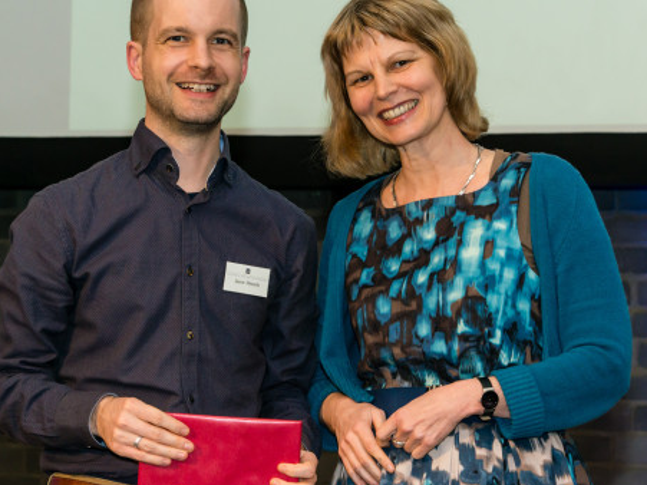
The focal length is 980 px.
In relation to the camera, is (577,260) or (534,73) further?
(534,73)

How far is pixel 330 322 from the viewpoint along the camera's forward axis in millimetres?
1943

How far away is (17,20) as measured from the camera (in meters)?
3.52

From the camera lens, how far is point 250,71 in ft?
11.0

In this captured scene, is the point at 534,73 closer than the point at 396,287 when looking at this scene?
No

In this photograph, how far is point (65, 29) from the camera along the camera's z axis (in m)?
3.47

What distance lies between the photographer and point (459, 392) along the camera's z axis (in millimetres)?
1663

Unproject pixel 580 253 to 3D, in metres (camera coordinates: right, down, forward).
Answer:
(0.45, 0.02, 1.71)

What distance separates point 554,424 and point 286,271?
0.64 m

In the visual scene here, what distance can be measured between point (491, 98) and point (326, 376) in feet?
4.97

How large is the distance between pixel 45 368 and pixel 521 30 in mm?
2006

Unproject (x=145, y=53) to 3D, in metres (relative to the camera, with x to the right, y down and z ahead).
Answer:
(-0.35, -0.37, 1.93)

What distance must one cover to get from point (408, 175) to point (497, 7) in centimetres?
143

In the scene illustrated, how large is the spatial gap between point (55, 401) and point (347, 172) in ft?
2.63

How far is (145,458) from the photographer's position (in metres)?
1.58

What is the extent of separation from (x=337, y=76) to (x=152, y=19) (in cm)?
39

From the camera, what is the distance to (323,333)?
196cm

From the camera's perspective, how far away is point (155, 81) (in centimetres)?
189

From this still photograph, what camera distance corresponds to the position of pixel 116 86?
3449 mm

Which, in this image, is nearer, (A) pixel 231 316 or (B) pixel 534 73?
(A) pixel 231 316

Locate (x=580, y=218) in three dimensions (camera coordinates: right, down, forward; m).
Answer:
(0.46, -0.04, 1.73)
